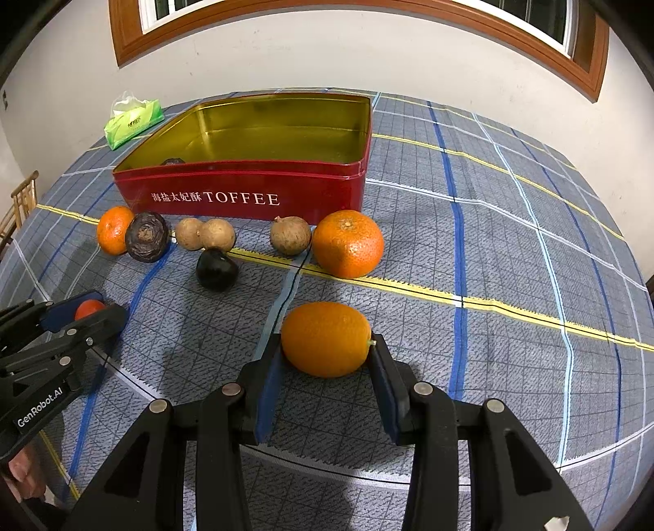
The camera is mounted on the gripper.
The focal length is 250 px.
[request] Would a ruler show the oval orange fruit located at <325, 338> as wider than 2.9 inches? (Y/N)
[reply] N.
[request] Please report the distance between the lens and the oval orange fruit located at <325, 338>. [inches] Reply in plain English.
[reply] The oval orange fruit located at <325, 338> appears at a camera distance of 4.0 inches.
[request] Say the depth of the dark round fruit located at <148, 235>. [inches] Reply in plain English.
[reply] In camera coordinates, the dark round fruit located at <148, 235> has a depth of 5.8 inches.
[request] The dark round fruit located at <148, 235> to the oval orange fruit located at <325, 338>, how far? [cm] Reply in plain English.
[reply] In the real scene, the dark round fruit located at <148, 235> and the oval orange fruit located at <325, 338> are separated by 14.8 centimeters, point to point.
